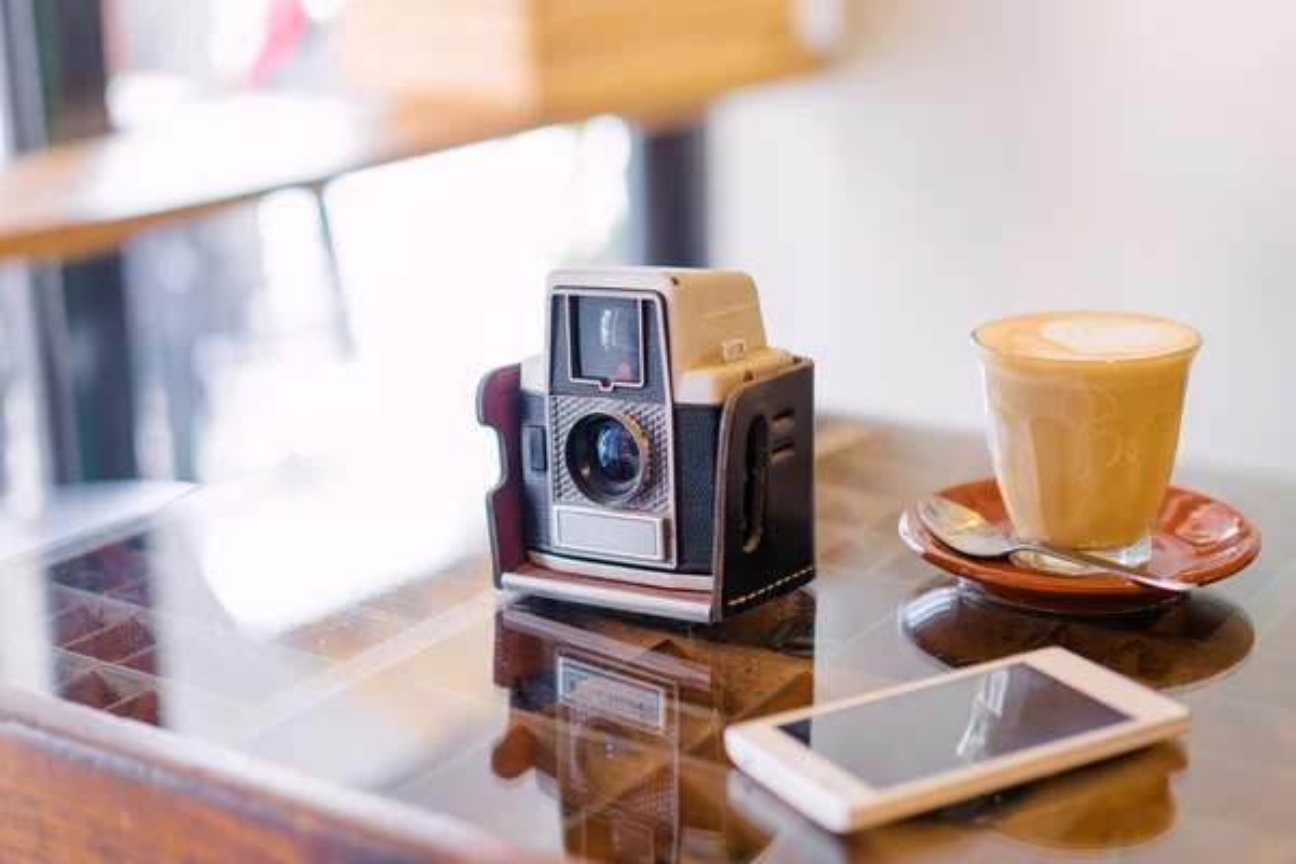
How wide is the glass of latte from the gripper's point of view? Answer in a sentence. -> To grasp the glass of latte, the gripper must open about 10 centimeters.
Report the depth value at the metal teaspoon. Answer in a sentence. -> In this image, the depth of the metal teaspoon is roughly 93 centimeters.
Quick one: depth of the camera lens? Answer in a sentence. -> The camera lens is at a depth of 92 centimeters.
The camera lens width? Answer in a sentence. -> The true width of the camera lens is 3 centimeters.
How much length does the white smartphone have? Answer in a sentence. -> At its longest, the white smartphone measures roughly 14 centimeters.
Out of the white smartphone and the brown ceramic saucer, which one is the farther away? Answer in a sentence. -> Between the white smartphone and the brown ceramic saucer, the one lying at greater depth is the brown ceramic saucer.
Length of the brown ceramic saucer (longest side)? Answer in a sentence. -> The true length of the brown ceramic saucer, not its pixel size, is 13 centimeters.
